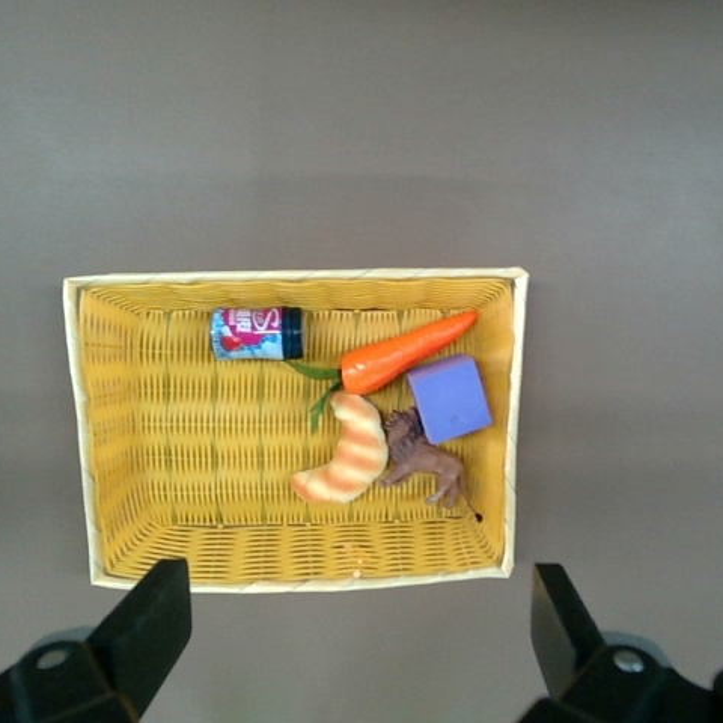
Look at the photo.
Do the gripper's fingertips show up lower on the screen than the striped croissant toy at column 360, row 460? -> yes
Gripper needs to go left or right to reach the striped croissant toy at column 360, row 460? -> left
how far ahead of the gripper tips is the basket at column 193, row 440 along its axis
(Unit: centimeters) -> approximately 40 cm
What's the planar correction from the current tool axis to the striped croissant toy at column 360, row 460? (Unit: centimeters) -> 3 cm left, then 7 cm down
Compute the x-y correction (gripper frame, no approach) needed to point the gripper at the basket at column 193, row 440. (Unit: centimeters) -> 19 cm left, then 6 cm down
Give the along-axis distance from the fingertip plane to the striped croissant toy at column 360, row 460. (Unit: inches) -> approximately 15 in
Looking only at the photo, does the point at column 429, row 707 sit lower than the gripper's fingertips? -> yes
